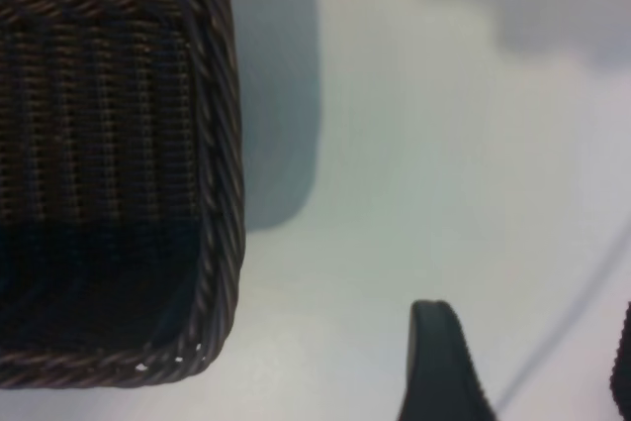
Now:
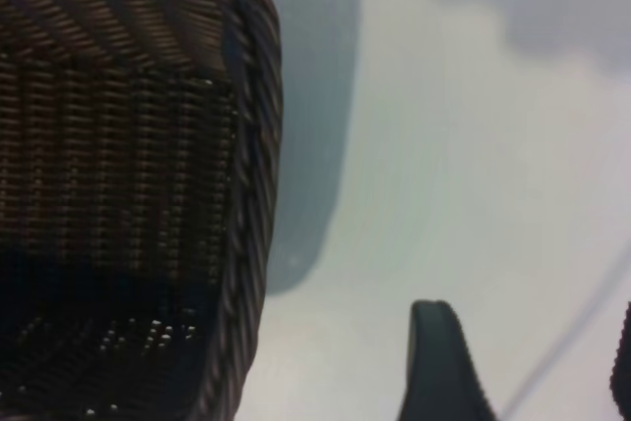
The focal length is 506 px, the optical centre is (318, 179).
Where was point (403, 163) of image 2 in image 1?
[385, 161]
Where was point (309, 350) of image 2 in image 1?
[294, 349]
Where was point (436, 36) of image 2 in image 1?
[417, 32]
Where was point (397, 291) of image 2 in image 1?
[381, 288]
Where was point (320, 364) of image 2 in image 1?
[306, 362]
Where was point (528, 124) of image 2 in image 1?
[509, 119]
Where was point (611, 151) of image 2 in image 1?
[591, 145]
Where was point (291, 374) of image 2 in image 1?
[276, 374]
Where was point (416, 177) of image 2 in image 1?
[399, 174]
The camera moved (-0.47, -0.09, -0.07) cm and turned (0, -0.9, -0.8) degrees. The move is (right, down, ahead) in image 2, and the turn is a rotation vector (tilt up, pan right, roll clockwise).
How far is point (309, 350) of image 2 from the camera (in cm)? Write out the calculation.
Same point in image 1: (294, 349)
Lens distortion: small
Without the rotation = (294, 349) rotated by (0, 0.9, 0.8) degrees = (300, 349)
Shift in x = 300 − 309 = -9 px, too small to triangulate
Estimated depth ≈ 27.9 cm
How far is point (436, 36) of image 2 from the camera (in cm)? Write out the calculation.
Same point in image 1: (417, 32)
Lens distortion: small
Without the rotation = (417, 32) rotated by (0, 0.9, 0.8) degrees = (427, 33)
Shift in x = 427 − 436 = -9 px, too small to triangulate
Estimated depth ≈ 27.5 cm
